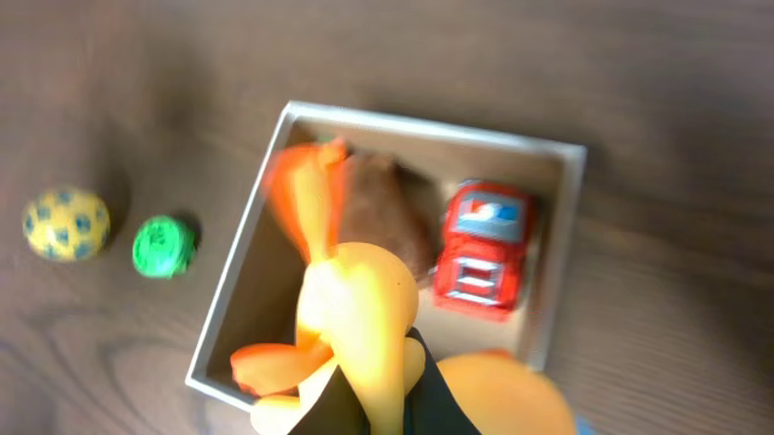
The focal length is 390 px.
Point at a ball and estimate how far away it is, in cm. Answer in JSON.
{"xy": [65, 218], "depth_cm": 34.9}
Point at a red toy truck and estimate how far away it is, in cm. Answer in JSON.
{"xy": [487, 224], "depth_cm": 24.0}
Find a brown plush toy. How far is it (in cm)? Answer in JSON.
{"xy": [380, 219], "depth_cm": 26.0}
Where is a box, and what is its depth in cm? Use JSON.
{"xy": [448, 152], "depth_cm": 25.3}
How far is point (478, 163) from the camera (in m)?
0.254
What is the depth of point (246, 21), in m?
0.425
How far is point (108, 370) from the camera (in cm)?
35.8
